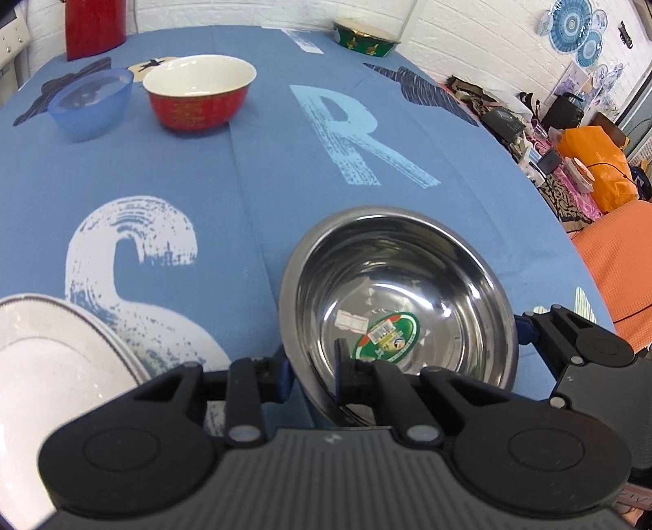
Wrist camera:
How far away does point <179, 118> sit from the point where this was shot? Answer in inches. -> ~8.2 inches
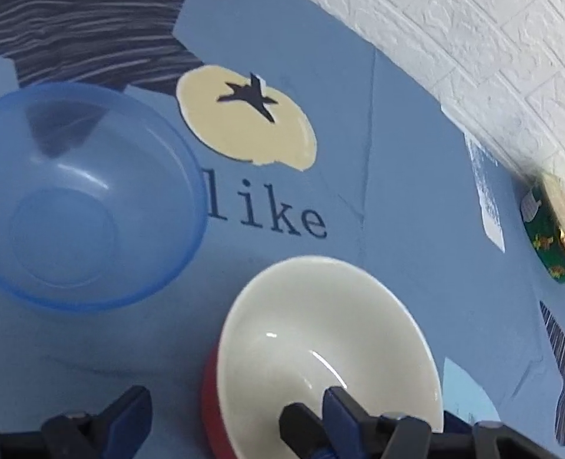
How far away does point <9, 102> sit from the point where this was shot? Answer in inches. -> ~5.6 inches
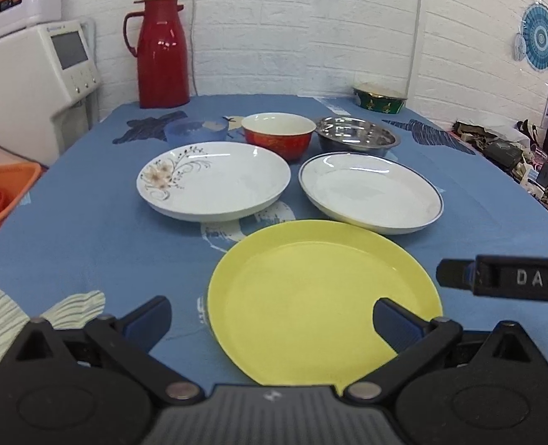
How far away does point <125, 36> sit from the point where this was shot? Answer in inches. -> ~23.4 inches
